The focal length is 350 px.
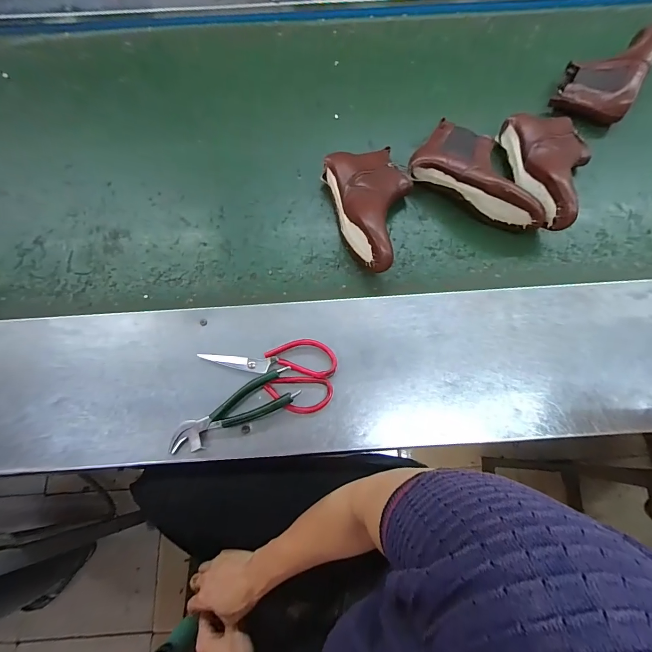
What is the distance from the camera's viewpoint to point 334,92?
758mm

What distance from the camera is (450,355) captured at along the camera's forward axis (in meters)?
0.53

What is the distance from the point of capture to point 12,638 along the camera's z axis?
1.04 m

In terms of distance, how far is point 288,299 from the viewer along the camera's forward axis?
0.59m

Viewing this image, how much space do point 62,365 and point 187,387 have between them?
200 millimetres

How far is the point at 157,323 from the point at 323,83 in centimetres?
63.1

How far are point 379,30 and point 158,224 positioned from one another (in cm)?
68.7

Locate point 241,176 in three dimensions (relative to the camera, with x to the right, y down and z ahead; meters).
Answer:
(-0.168, -0.296, 0.692)

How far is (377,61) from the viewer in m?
0.79

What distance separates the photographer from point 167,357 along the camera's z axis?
0.54m

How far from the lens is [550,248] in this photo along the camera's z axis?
0.62 metres

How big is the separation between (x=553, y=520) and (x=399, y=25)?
1.04 meters

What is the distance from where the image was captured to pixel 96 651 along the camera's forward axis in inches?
43.64

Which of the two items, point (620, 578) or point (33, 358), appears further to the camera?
point (33, 358)

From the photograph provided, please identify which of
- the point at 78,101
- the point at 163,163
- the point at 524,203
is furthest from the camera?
the point at 78,101

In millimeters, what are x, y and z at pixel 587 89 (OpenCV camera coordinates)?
(514, -466, 685)

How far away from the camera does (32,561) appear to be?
0.58 m

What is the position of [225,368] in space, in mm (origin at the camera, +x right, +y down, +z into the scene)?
(-154, 65, 537)

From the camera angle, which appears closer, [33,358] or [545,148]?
[33,358]

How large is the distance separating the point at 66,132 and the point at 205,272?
50.7cm

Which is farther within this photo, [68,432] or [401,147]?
[401,147]

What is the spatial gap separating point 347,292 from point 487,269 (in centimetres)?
24.9

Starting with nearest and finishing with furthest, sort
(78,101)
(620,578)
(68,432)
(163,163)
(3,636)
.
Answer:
(620,578) < (68,432) < (163,163) < (78,101) < (3,636)
